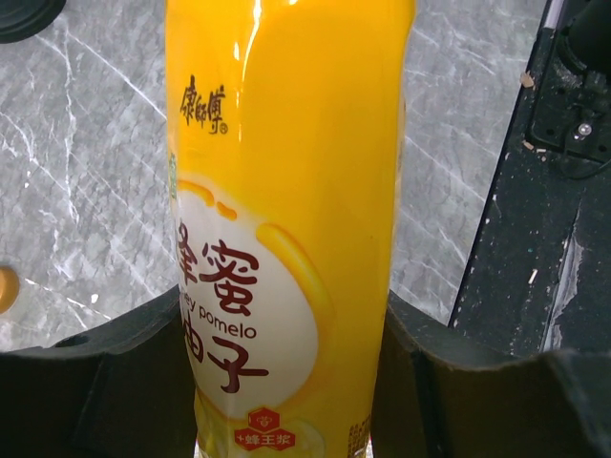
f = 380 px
Euclidean the spot at pixel (x=479, y=98)–the spot at pixel (x=335, y=390) (cm) = 31.1
Euclidean the spot at pixel (x=513, y=179)–the spot at pixel (x=67, y=199) (cm) = 36.4
Euclidean the spot at pixel (x=399, y=382)–the spot at pixel (x=526, y=226) (cm) = 25.3
estimated depth of the spot at pixel (x=609, y=258) (cm) = 27.1
